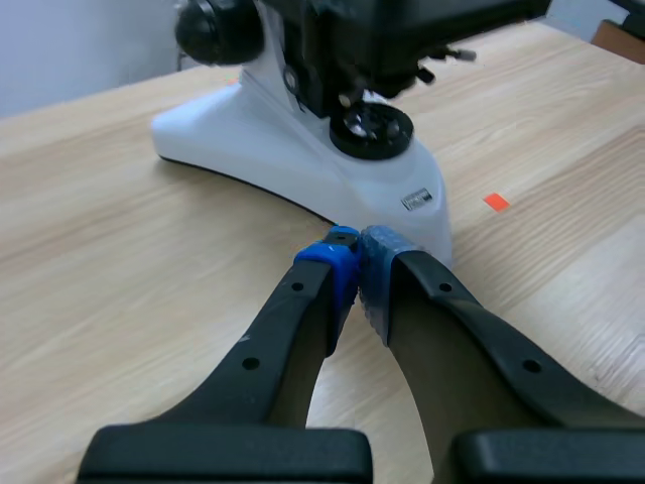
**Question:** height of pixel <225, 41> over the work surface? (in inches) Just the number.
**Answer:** 4.9

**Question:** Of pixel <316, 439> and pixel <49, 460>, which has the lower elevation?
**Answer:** pixel <49, 460>

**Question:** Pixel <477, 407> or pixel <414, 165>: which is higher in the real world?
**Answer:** pixel <477, 407>

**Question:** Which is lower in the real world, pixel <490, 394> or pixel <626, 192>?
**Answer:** pixel <626, 192>

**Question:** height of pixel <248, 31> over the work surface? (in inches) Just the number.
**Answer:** 5.0

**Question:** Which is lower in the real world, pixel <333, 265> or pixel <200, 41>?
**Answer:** pixel <200, 41>

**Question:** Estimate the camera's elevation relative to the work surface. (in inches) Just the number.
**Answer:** 10.1

